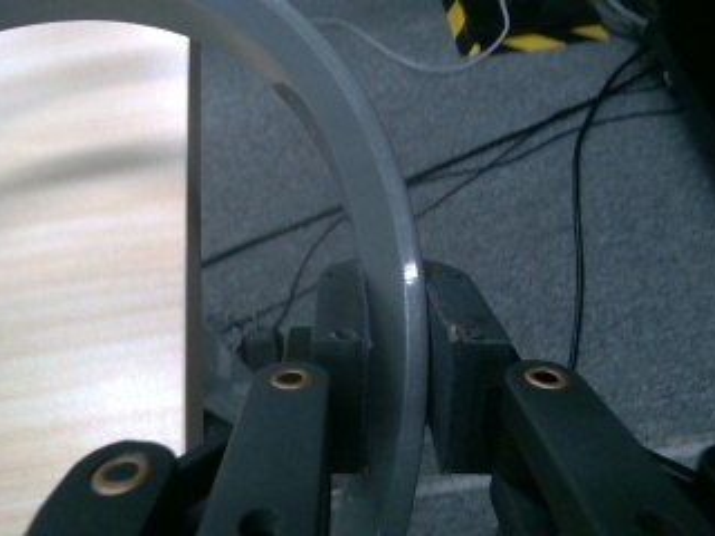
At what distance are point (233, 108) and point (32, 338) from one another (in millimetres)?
1031

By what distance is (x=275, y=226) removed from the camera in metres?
0.965

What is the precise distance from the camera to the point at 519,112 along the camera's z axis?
1.053 m

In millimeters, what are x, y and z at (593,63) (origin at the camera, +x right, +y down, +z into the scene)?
(532, -463, 1108)

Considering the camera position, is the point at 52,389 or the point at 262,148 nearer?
the point at 52,389

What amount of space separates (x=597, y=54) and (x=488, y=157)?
1.310 ft

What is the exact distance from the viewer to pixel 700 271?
866mm

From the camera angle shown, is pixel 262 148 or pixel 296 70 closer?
pixel 296 70

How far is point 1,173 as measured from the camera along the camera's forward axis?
217mm

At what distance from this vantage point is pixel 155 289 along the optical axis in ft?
0.607

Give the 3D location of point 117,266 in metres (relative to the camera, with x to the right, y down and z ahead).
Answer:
(-0.096, 0.000, 0.191)

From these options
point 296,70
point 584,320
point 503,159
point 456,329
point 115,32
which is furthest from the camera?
point 503,159

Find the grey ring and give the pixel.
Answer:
[378,213]

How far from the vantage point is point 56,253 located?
0.195 m

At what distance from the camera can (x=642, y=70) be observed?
3.570ft

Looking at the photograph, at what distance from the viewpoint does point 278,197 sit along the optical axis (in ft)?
3.270

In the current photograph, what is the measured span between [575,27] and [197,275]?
4.123 feet

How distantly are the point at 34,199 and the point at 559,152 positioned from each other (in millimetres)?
987
